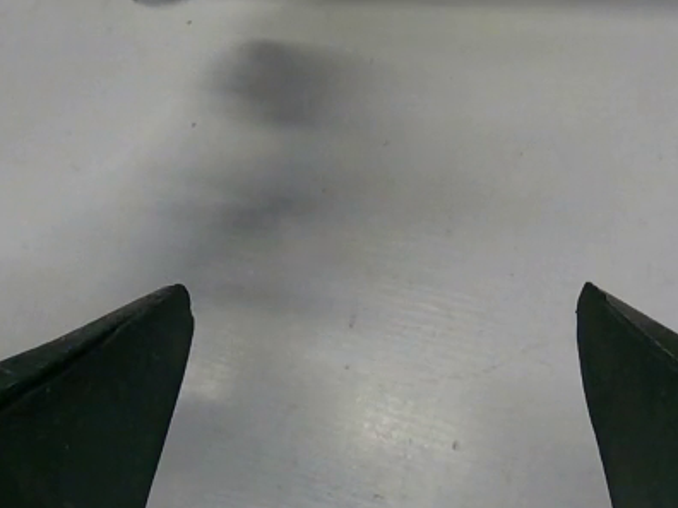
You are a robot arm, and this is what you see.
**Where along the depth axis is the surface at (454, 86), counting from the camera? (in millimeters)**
369 millimeters.

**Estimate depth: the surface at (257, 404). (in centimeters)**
31.5 centimeters.

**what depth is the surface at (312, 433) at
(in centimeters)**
30.0 centimeters.

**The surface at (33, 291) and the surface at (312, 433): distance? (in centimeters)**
18.6 centimeters.

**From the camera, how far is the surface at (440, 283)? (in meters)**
0.316 meters.

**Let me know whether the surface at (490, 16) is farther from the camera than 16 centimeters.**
Yes.

